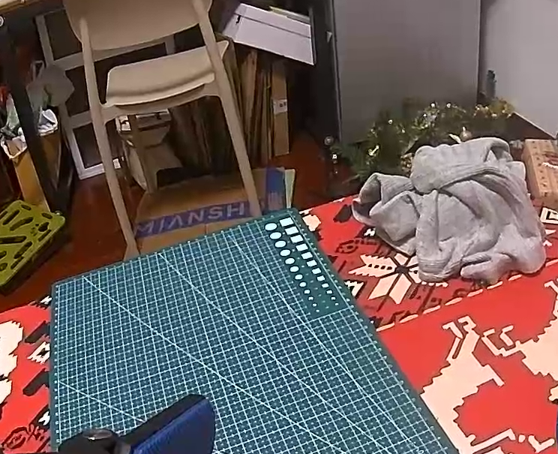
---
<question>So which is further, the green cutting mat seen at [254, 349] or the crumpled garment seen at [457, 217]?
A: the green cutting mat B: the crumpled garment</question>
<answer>B: the crumpled garment</answer>
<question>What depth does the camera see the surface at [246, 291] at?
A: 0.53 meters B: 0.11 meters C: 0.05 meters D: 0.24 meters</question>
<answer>A: 0.53 meters</answer>
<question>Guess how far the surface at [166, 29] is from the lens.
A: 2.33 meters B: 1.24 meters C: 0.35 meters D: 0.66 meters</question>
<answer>B: 1.24 meters</answer>
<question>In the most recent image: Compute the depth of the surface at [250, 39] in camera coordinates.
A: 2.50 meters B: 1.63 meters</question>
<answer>B: 1.63 meters</answer>
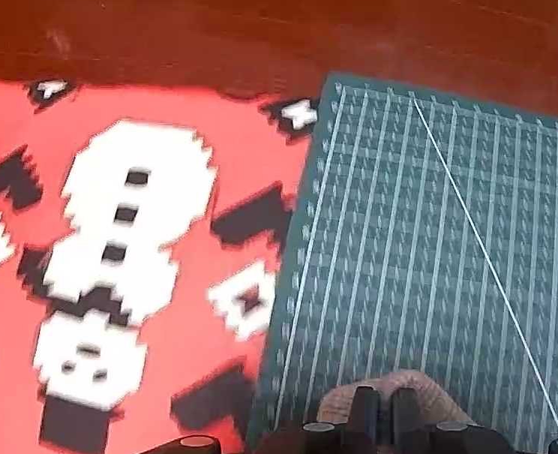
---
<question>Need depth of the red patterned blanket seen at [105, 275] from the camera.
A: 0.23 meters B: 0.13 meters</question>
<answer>A: 0.23 meters</answer>
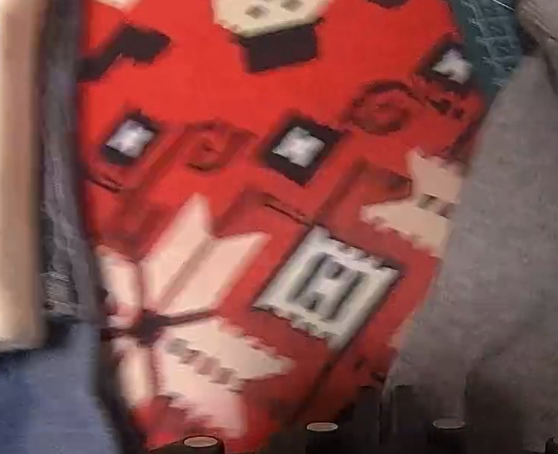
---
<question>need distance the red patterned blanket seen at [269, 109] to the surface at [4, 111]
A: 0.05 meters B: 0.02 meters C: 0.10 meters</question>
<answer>C: 0.10 meters</answer>
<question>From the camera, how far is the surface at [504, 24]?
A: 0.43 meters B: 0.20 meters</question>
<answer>B: 0.20 meters</answer>
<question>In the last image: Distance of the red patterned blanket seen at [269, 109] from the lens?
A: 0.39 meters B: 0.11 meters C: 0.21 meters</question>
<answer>C: 0.21 meters</answer>
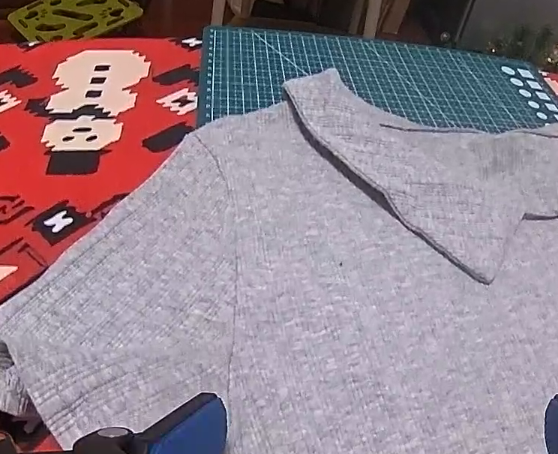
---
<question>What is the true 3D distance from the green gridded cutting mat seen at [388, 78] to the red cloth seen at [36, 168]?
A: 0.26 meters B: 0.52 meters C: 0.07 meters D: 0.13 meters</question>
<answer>A: 0.26 meters</answer>
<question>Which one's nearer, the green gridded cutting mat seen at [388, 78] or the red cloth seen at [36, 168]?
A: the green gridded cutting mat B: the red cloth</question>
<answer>B: the red cloth</answer>
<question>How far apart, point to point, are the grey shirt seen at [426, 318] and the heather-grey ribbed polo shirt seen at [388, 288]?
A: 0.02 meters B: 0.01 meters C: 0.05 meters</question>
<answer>A: 0.02 meters</answer>
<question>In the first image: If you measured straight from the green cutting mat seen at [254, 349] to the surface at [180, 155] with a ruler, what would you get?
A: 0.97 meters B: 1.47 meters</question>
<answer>B: 1.47 meters</answer>
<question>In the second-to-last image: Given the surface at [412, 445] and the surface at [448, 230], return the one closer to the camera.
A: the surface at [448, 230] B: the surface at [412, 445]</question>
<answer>B: the surface at [412, 445]</answer>
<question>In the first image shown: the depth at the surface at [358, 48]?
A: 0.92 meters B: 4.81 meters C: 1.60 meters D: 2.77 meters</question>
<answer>C: 1.60 meters</answer>
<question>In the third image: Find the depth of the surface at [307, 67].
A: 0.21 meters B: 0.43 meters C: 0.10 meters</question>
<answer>A: 0.21 meters</answer>
